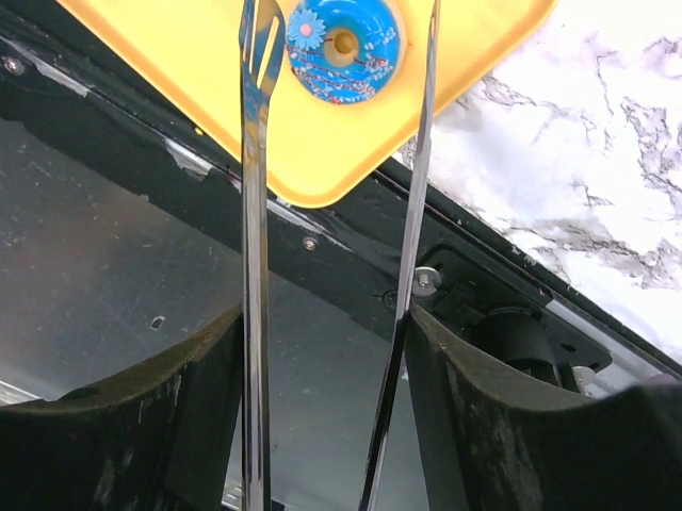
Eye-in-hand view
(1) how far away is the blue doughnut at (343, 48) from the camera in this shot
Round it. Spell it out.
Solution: Twenty-three centimetres
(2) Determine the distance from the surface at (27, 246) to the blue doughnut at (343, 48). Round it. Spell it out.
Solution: Thirty-five centimetres
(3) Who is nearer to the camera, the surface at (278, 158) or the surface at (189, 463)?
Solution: The surface at (189, 463)
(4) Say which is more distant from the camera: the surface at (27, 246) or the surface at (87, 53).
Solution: The surface at (27, 246)
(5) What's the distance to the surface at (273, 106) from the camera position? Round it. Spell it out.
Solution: Twenty-eight centimetres
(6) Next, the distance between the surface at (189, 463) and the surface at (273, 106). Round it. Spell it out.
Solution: Twenty-four centimetres
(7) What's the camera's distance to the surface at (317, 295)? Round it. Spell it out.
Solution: Thirty-seven centimetres
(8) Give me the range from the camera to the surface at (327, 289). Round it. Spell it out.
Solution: Thirty-seven centimetres
